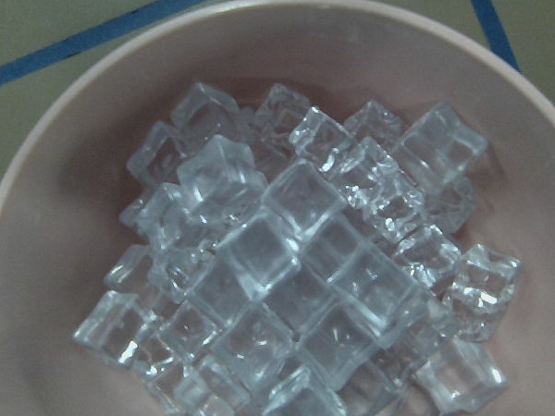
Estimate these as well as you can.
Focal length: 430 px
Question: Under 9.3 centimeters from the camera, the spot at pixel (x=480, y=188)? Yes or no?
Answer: No

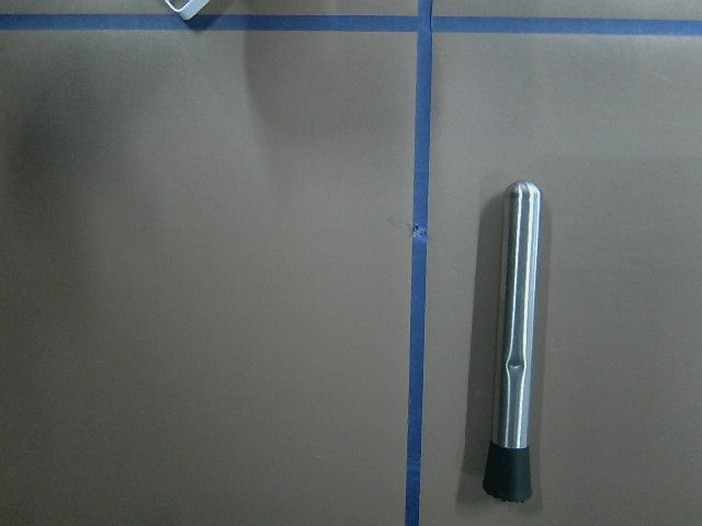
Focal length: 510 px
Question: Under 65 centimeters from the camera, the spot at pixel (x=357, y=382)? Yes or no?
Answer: Yes

